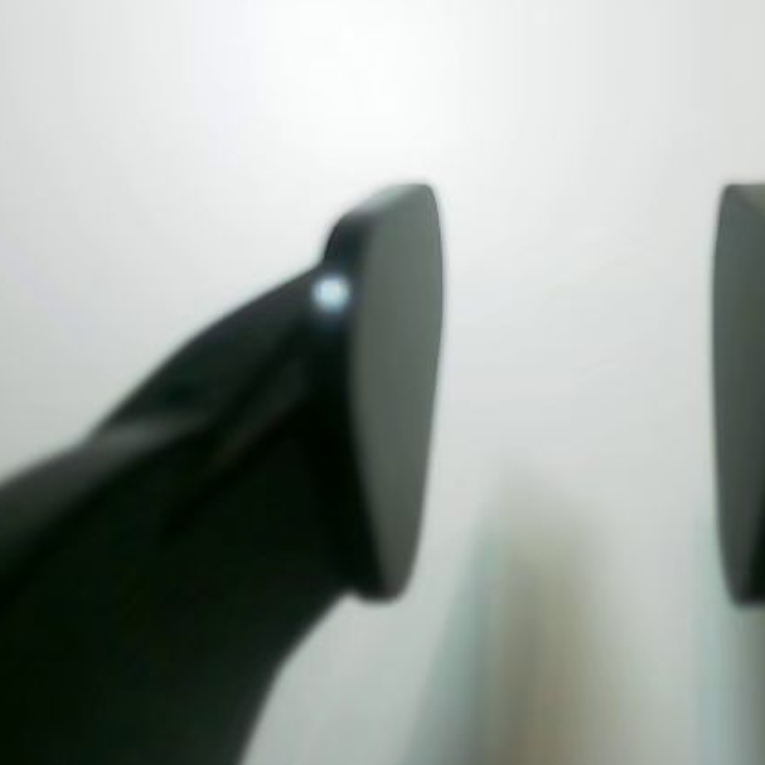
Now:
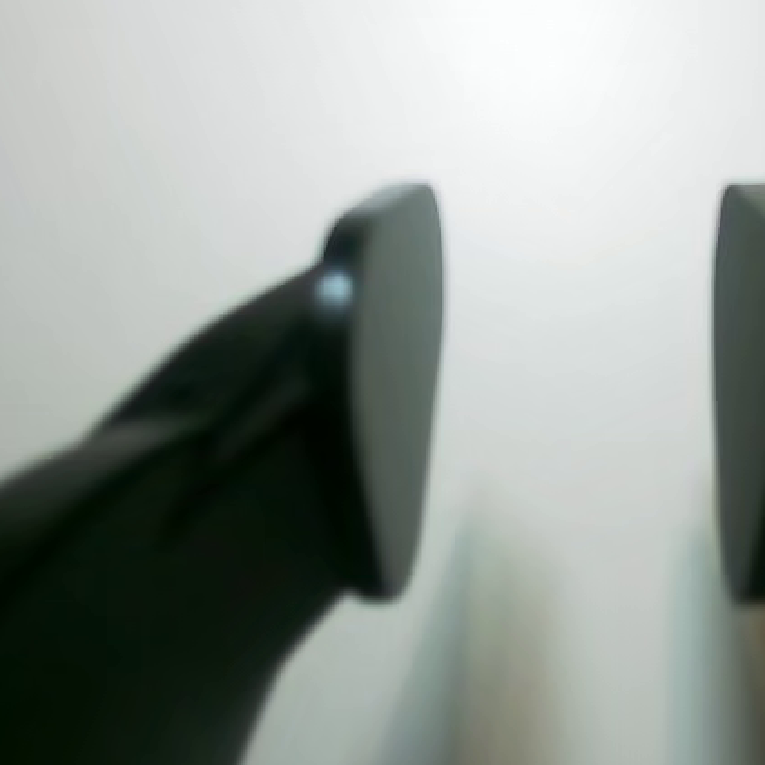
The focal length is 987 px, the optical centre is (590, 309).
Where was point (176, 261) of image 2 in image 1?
out of view
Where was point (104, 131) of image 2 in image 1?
out of view
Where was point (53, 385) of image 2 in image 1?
out of view
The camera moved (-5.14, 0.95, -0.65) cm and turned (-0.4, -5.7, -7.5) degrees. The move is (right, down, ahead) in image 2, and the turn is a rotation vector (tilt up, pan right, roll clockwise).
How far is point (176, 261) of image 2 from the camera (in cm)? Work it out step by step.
Same point in image 1: out of view, so can't triangulate
Depth ≈ 18.2 cm
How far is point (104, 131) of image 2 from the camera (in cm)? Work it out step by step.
Same point in image 1: out of view, so can't triangulate
Depth ≈ 18.9 cm
